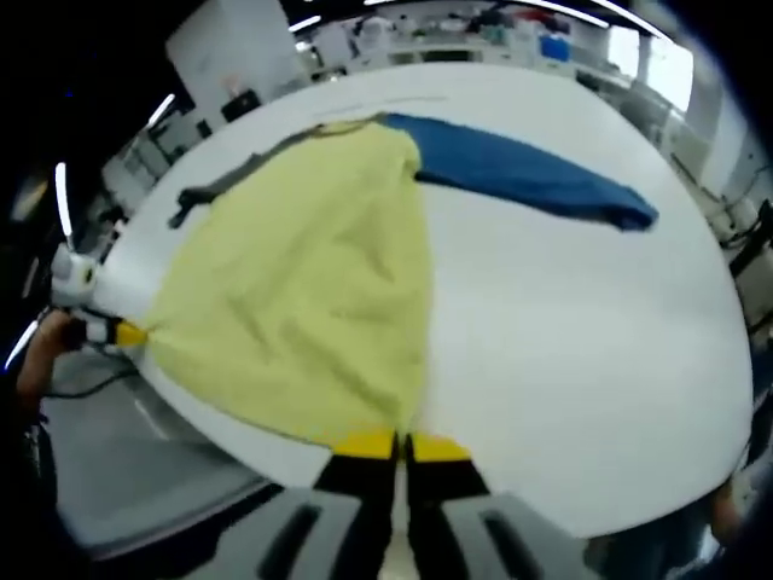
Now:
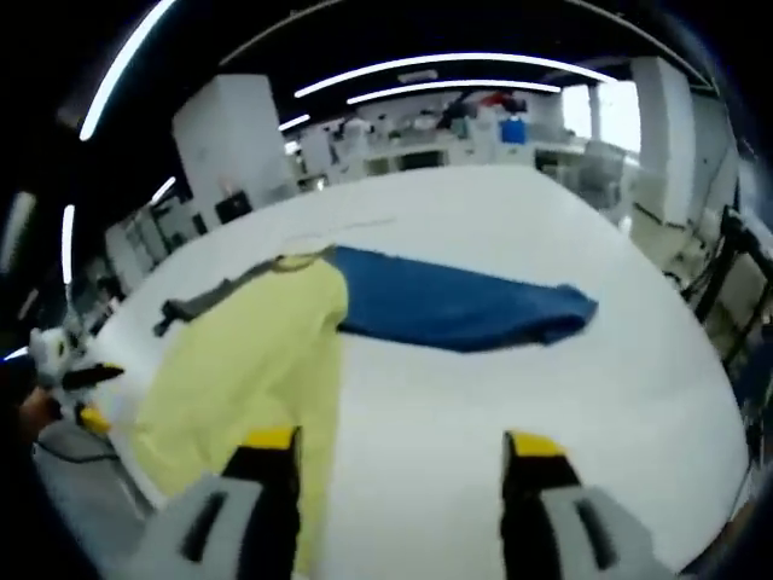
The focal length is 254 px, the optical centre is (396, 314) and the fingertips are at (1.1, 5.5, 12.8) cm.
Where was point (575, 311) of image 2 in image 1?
[643, 210]
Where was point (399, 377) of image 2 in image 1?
[493, 225]
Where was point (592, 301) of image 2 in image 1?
[654, 209]
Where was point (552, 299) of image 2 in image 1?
[622, 193]
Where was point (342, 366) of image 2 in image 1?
[426, 211]
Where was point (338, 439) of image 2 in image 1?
[435, 280]
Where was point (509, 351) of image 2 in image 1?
[591, 224]
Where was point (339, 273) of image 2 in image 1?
[401, 133]
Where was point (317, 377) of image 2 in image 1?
[401, 219]
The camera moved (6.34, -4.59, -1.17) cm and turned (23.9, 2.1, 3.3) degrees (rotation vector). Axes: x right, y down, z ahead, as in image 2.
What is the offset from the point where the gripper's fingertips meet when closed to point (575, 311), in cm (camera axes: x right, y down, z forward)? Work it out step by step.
Same point in image 1: (643, 210)
Lens distortion: too large to triangulate
Depth by eye ≈ 19.6 cm
Right of the camera ≈ 16.8 cm
Down from the camera ≈ -0.3 cm
From the fingertips = (right, down, depth) - fingertips = (16.8, -0.3, 19.6) - (1.1, 5.5, 12.8) = (15.7, -5.8, 6.8) cm
Would closing now pinch that exact spot? no
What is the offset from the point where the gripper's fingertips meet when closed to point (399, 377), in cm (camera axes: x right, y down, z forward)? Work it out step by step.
Same point in image 1: (493, 225)
Lens distortion: too large to triangulate
Depth by eye ≈ 20.3 cm
Right of the camera ≈ 0.2 cm
Down from the camera ≈ 5.2 cm
From the fingertips = (right, down, depth) - fingertips = (0.2, 5.2, 20.3) - (1.1, 5.5, 12.8) = (-0.9, -0.3, 7.5) cm
Would closing now pinch that exact spot? no
